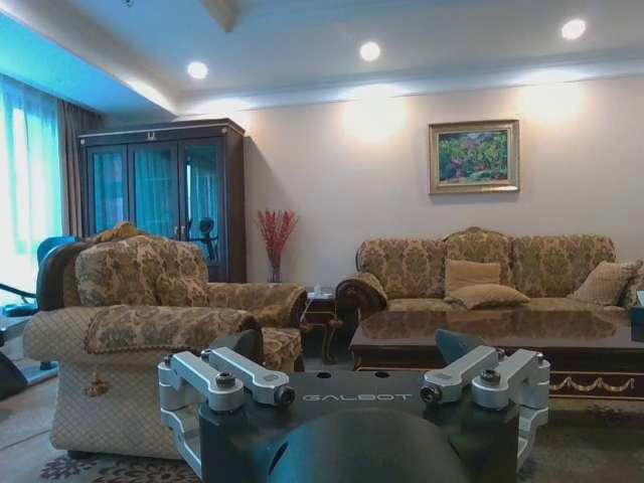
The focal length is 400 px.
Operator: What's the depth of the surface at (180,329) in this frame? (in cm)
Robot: About 147.9 centimeters
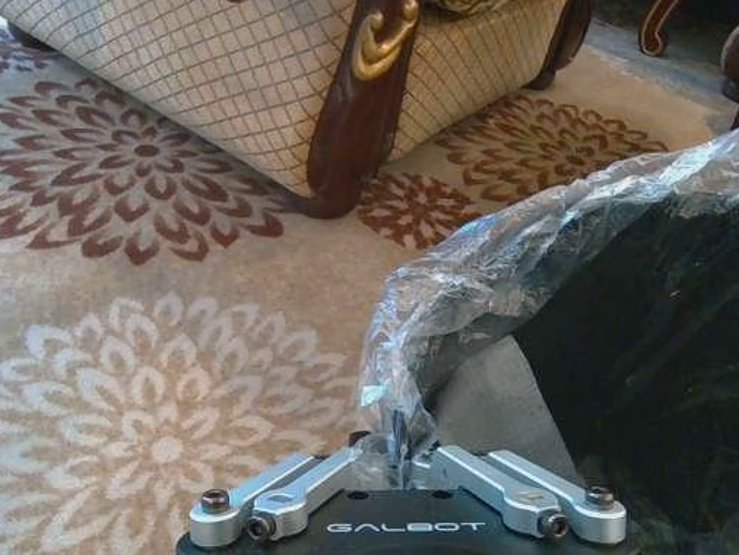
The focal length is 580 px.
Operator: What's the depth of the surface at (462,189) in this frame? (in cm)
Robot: About 105.4 centimeters
